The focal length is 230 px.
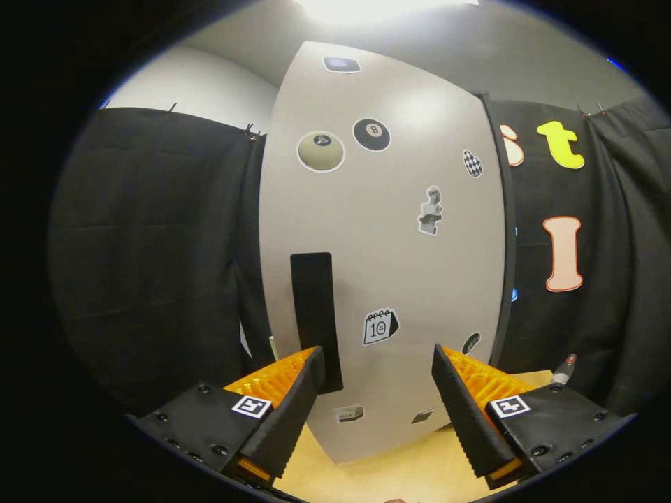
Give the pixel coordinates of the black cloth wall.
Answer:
(154,265)

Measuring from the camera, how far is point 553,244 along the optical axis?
21.08 inches

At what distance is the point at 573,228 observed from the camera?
1.581 feet

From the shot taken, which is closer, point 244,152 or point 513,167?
point 513,167

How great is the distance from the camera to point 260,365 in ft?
3.361

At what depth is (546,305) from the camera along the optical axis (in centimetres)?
54.5

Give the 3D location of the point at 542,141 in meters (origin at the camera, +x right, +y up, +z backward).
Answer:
(0.768, 0.532, -0.515)

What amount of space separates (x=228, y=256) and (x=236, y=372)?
0.650 meters

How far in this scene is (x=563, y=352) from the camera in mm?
472

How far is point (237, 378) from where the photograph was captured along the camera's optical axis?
0.914 meters

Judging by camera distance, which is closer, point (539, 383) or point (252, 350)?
point (539, 383)

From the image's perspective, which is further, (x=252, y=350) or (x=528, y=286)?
(x=252, y=350)

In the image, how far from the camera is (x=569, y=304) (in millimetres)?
486

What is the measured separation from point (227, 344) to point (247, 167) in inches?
38.23

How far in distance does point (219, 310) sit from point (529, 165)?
4.796 feet

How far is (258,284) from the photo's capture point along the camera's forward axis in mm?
993

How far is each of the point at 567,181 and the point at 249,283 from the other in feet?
4.699

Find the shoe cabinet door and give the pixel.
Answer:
[384, 244]

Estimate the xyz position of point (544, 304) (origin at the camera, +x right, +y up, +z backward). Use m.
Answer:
(0.740, -0.218, -0.550)
